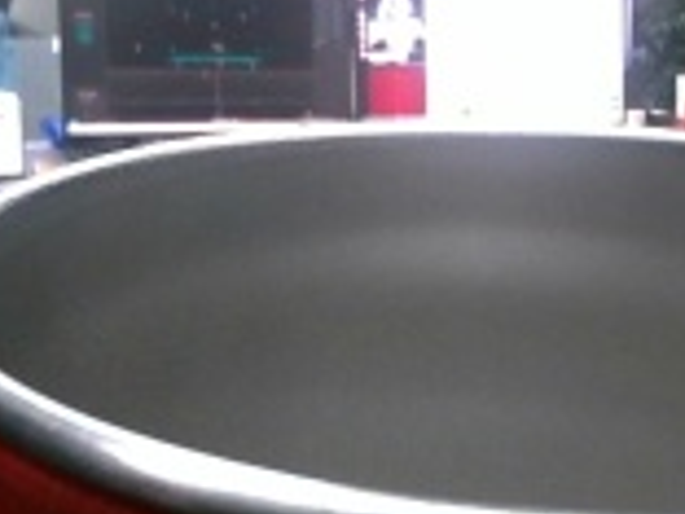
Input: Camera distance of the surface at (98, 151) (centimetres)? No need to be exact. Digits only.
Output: 193
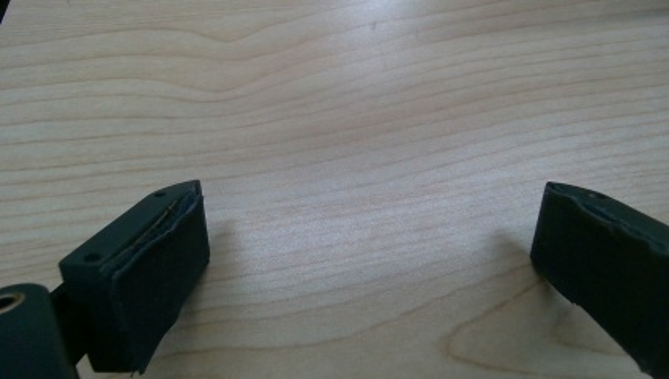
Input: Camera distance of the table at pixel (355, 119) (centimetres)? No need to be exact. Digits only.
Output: 12
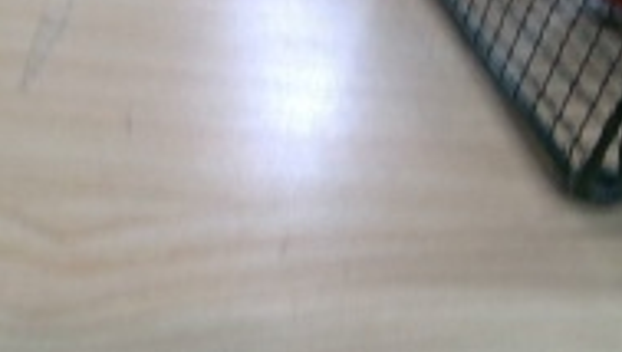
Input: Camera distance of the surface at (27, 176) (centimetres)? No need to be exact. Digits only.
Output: 19
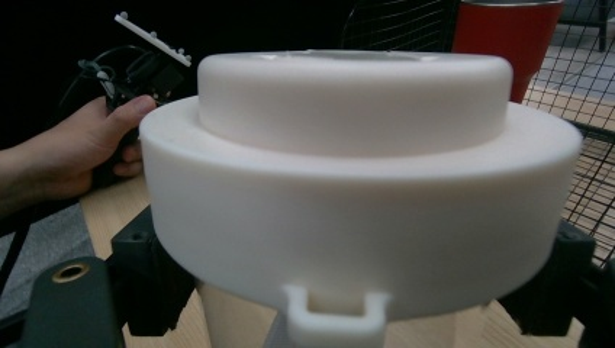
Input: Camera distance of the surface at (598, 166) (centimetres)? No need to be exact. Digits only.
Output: 31
